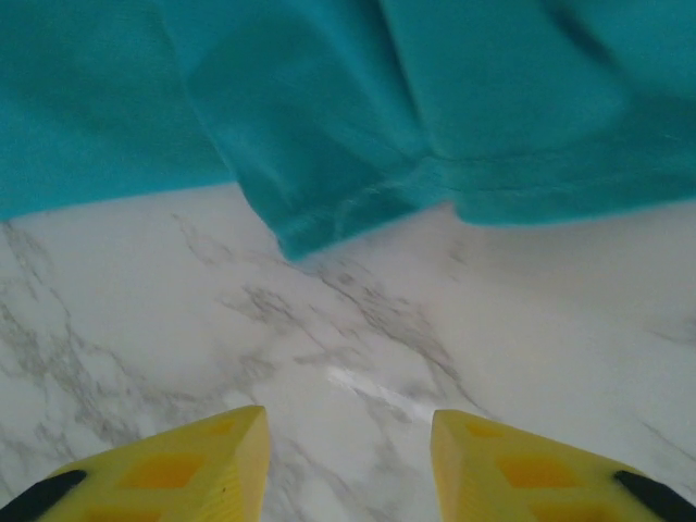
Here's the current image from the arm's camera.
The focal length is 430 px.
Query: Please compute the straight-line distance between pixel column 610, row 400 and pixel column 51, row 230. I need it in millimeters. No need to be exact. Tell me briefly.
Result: Straight line: 259 mm.
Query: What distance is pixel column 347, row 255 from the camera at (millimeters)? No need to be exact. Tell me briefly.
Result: I'd estimate 157 mm.
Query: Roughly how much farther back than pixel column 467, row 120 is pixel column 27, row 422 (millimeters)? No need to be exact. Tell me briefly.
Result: The gap is 135 mm.
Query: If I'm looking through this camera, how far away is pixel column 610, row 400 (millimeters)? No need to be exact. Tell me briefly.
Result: Roughly 128 mm from the viewpoint.
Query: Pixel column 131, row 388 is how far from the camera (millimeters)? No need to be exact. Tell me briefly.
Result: 213 mm, roughly.
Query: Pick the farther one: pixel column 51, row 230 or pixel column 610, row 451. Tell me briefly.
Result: It would be pixel column 51, row 230.
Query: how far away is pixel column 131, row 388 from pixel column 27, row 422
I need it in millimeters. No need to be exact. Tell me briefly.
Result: 97 mm or so.
